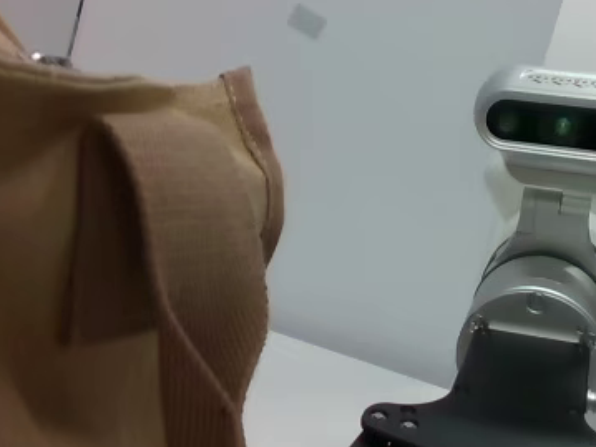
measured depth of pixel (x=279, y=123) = 0.970 m
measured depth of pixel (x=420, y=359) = 1.003 m
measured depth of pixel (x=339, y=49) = 0.950 m
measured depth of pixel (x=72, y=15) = 0.938 m
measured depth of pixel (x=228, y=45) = 0.960 m
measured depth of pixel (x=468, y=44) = 0.937 m
